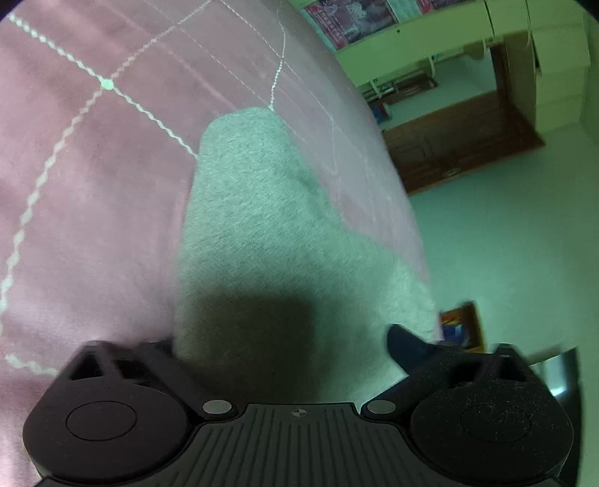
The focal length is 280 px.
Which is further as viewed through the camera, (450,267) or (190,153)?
(450,267)

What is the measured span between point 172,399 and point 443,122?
3.236 m

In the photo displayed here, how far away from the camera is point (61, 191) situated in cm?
7.9

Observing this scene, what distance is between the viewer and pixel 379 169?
0.733 m

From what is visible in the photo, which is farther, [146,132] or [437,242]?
[437,242]

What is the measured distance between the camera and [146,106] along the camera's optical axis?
128 millimetres

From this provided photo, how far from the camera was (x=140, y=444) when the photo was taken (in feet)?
0.140

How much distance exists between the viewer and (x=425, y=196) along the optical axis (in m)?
2.523

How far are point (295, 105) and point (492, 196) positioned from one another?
2.521 meters

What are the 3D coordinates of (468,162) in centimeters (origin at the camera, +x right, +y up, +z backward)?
(160.5, 92.5, -219.1)

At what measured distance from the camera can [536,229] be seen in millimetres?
1744

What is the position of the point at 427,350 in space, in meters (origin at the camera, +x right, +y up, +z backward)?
(0.051, -0.036, -0.099)

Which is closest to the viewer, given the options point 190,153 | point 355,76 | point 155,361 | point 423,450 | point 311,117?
point 423,450

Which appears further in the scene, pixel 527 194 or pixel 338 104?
pixel 527 194

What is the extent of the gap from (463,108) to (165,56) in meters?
3.250

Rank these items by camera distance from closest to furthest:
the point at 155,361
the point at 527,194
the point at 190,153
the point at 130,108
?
the point at 155,361, the point at 130,108, the point at 190,153, the point at 527,194

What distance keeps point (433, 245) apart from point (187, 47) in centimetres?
250.1

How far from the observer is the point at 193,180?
150 millimetres

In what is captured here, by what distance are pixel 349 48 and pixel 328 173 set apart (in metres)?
1.666

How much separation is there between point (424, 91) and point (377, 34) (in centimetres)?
406.0

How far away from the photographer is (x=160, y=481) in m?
0.035

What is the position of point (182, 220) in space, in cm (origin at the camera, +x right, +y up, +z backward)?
(-6.0, 2.1, -13.6)

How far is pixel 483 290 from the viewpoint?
1.909 meters
